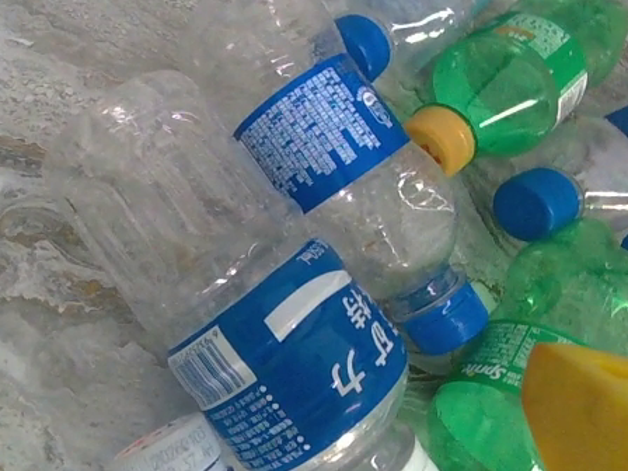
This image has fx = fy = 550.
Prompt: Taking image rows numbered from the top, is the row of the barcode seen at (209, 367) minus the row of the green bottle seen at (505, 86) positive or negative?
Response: positive

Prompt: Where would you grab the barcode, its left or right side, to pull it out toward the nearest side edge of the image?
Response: left

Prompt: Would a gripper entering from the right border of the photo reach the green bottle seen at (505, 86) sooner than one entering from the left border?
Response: yes

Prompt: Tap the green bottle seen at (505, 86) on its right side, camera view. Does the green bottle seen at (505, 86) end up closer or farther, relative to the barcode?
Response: closer

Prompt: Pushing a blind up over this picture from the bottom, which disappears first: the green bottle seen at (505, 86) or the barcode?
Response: the barcode

